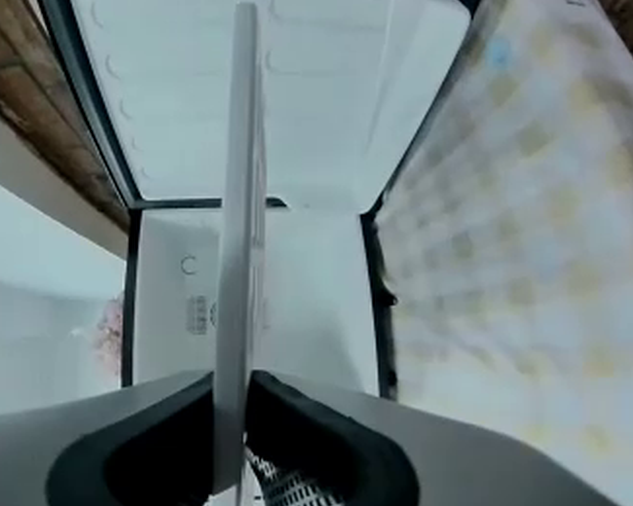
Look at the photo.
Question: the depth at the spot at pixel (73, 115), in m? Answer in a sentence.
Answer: The camera sees the spot at pixel (73, 115) at a depth of 0.278 m.

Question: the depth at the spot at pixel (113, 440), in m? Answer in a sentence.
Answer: The camera sees the spot at pixel (113, 440) at a depth of 0.049 m.

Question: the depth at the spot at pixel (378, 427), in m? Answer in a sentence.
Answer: The camera sees the spot at pixel (378, 427) at a depth of 0.073 m.

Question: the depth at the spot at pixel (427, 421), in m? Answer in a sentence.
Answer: The camera sees the spot at pixel (427, 421) at a depth of 0.077 m.

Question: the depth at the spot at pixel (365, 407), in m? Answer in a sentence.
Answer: The camera sees the spot at pixel (365, 407) at a depth of 0.084 m.

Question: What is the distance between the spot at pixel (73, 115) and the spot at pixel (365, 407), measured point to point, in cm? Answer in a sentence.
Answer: The actual distance between the spot at pixel (73, 115) and the spot at pixel (365, 407) is close to 44.5 cm.

